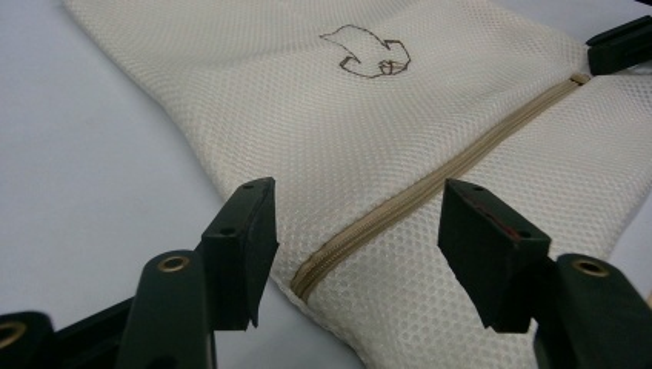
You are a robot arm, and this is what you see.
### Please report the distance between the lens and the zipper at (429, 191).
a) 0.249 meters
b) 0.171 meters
b

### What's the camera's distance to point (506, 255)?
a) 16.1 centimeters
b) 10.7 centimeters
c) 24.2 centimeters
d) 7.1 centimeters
d

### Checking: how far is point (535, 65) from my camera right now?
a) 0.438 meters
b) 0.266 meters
b

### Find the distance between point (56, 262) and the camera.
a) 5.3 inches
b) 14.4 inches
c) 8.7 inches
a

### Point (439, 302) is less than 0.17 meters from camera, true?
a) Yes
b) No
a

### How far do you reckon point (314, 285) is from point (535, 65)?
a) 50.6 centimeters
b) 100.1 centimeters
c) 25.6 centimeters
c

